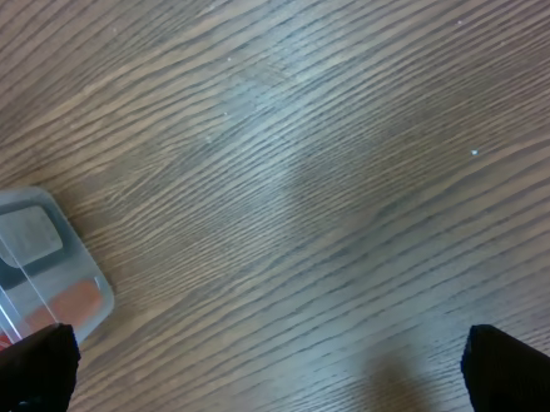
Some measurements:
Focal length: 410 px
### depth of point (509, 362)
a. 79 millimetres b. 139 millimetres
a

### What is the distance between point (415, 172) and point (482, 168), measured point to point?
a. 41 millimetres b. 14 millimetres c. 68 millimetres d. 24 millimetres
a

### Work out how far point (426, 267) is from the camera's viewpoint.
a. 273 millimetres b. 194 millimetres
a

### From where this photo was taken, how far away is point (208, 213)?
a. 593 millimetres b. 286 millimetres
b

### Find the depth of point (402, 109).
a. 254 millimetres b. 461 millimetres c. 838 millimetres d. 1520 millimetres
a

### What's the distance to point (456, 378) from the camera position?
a. 287 millimetres b. 166 millimetres
a

### Is it more than 100 millimetres from the camera to point (415, 172)?
a. Yes b. No
a

